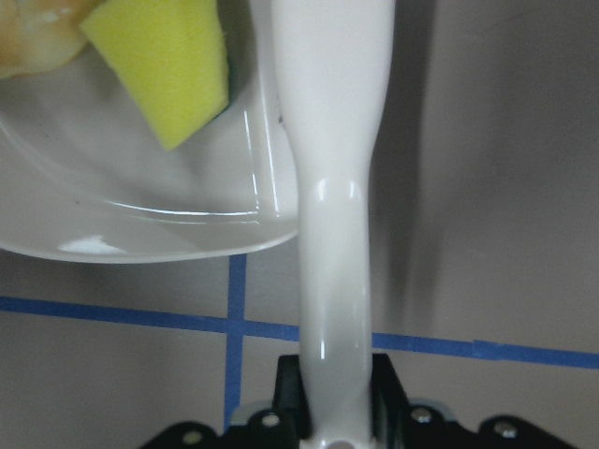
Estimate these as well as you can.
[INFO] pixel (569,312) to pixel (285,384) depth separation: 9.9 cm
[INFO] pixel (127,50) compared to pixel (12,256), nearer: pixel (127,50)
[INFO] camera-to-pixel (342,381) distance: 13.7 cm
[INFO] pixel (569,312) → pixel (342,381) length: 16.3 cm
